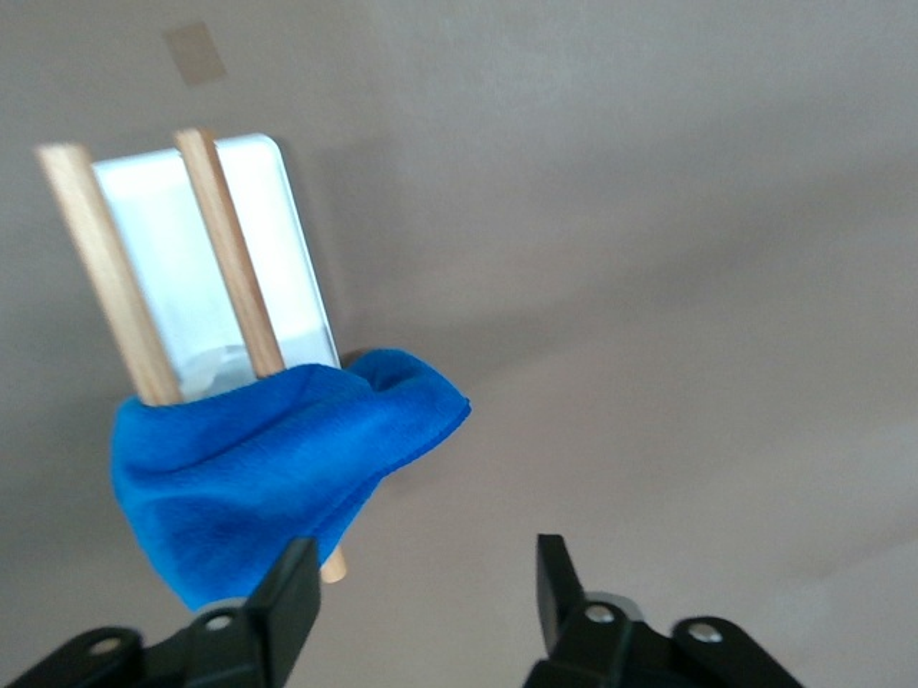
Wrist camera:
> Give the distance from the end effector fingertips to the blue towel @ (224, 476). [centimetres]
11.5 centimetres
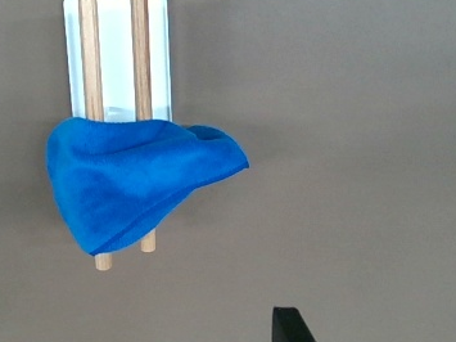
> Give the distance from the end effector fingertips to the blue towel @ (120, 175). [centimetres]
24.8 centimetres
